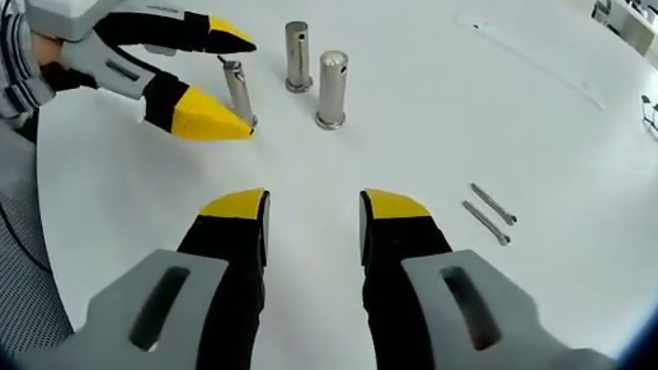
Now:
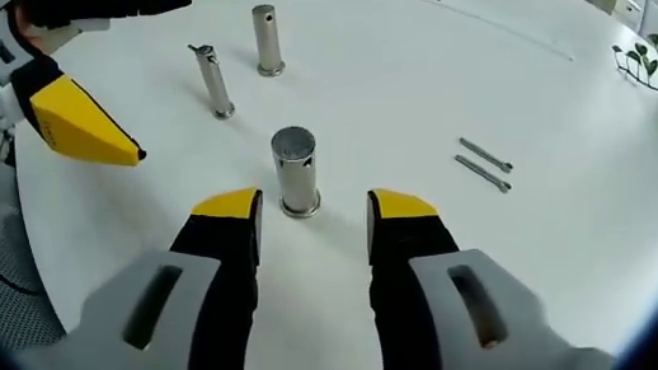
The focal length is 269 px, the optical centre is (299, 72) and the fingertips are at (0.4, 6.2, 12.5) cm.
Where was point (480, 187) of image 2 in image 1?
[482, 236]
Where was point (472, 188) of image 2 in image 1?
[475, 235]
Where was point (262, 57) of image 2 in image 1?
[290, 73]
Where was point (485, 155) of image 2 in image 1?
[492, 204]
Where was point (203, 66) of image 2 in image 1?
[230, 81]
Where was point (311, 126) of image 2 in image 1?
[330, 148]
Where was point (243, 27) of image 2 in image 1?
[277, 35]
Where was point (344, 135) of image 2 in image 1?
[362, 161]
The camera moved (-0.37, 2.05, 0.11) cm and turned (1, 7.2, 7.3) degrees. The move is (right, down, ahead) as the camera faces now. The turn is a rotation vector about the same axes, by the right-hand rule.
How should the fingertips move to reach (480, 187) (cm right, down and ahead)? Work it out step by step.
Same point in image 1: (482, 236)
Lens distortion: too large to triangulate
Depth by eye ≈ 14.3 cm
Right of the camera ≈ 12.6 cm
Down from the camera ≈ 8.0 cm
From the fingertips = (right, down, depth) − fingertips = (12.6, 8.0, 14.3) − (0.4, 6.2, 12.5) = (12.2, 1.8, 1.8) cm
Would closing now pinch that exact spot? no
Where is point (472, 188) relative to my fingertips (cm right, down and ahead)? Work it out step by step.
Same point in image 1: (475, 235)
Lens distortion: too large to triangulate
Depth by eye ≈ 14.4 cm
Right of the camera ≈ 11.9 cm
Down from the camera ≈ 8.0 cm
From the fingertips = (right, down, depth) − fingertips = (11.9, 8.0, 14.4) − (0.4, 6.2, 12.5) = (11.5, 1.8, 1.9) cm
Would closing now pinch that exact spot? no
